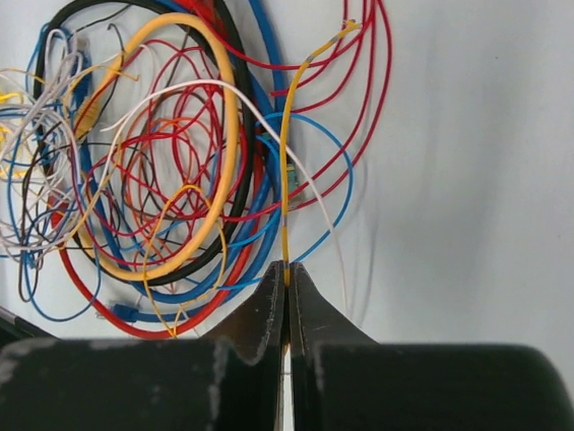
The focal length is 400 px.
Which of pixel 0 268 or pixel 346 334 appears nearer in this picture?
pixel 346 334

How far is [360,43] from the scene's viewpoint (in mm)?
194

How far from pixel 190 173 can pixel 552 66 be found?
7.91 inches

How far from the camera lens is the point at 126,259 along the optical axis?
297 mm

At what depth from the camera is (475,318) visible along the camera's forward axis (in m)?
0.179

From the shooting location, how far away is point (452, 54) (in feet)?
0.569

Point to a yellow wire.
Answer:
[283,161]

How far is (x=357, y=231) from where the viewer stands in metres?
0.206

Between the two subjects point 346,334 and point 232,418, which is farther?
point 346,334

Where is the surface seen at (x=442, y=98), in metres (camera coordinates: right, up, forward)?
(0.070, 0.053, 0.177)

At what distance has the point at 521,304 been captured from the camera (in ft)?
0.552

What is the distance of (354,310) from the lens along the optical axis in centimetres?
21.2

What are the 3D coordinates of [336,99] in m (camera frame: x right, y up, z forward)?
(0.026, 0.060, 0.204)

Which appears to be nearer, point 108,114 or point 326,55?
point 326,55

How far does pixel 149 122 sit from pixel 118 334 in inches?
7.09

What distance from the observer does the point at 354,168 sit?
20.3cm

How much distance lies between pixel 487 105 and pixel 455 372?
0.542ft
